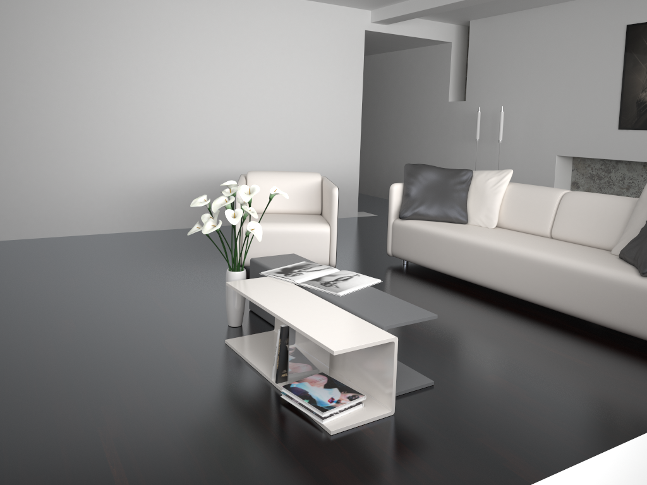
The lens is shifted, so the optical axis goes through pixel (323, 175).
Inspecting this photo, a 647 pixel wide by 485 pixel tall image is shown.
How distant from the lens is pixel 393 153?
8.48 m

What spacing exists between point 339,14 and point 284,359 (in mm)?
4900

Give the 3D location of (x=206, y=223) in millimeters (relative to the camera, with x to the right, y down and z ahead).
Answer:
(-579, 239, 2764)

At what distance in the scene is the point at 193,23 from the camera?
5606 mm

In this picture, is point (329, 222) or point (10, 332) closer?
point (10, 332)

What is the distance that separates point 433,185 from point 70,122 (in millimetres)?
3325

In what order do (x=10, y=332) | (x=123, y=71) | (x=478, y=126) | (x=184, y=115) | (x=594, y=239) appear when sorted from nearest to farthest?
(x=10, y=332) < (x=594, y=239) < (x=123, y=71) < (x=184, y=115) < (x=478, y=126)

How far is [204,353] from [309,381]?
2.05ft

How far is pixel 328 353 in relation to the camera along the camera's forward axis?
2.44 m

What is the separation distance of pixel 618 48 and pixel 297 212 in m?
3.54

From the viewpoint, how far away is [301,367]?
2.36m

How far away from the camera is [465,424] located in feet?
6.93

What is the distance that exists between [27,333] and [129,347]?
0.59 meters

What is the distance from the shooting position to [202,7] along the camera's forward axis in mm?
5633

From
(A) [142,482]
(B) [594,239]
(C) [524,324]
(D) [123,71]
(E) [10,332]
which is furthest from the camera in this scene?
(D) [123,71]

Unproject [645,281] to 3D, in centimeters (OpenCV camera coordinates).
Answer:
(166, 55, 287)

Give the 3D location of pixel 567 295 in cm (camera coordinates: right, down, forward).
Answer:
(141, 69, 322)

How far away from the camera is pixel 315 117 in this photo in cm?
642

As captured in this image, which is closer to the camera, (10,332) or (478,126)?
(10,332)

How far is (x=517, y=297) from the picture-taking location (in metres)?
3.55

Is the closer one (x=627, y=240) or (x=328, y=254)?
(x=627, y=240)

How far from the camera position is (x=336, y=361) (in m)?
2.48

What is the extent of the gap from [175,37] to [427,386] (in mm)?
4314
